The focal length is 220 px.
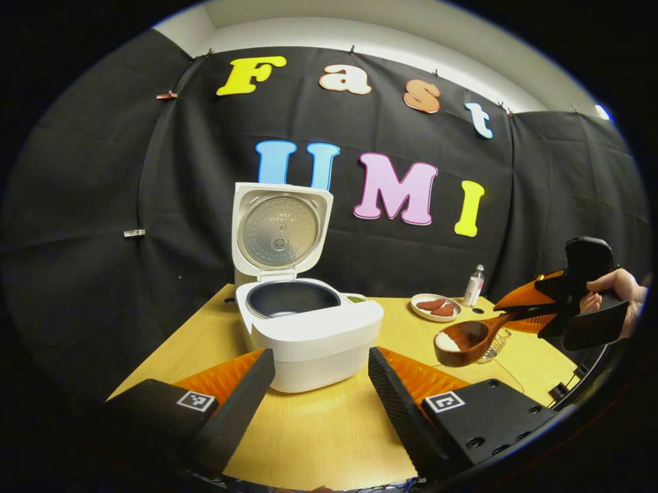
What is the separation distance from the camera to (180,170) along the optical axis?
692 millimetres

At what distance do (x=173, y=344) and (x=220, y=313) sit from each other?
21.3cm

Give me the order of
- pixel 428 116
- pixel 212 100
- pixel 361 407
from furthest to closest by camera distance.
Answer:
pixel 428 116
pixel 212 100
pixel 361 407

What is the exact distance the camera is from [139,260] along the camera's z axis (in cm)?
65.3

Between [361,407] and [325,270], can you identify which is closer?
[361,407]

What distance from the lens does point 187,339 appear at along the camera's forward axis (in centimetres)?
41.8

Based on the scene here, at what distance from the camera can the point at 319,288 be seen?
0.533 m

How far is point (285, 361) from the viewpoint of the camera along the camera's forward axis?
0.906 ft

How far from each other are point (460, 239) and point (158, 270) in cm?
133.1

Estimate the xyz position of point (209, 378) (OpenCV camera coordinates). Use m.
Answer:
(-0.066, 0.084, 0.088)

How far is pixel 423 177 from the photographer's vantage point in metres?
0.787

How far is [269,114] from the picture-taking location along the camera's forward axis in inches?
27.35

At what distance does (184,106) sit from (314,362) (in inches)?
45.12

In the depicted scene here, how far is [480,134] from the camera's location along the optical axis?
2.524 feet

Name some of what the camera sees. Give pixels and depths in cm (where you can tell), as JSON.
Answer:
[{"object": "wooden table", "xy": [318, 424]}, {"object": "white rice cooker", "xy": [308, 329], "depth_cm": 29.3}, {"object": "wooden spoon", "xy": [465, 340]}]

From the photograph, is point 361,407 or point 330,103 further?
point 330,103

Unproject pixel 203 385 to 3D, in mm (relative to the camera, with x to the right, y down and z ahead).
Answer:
(-66, 83, 79)

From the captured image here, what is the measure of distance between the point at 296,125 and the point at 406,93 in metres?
0.532
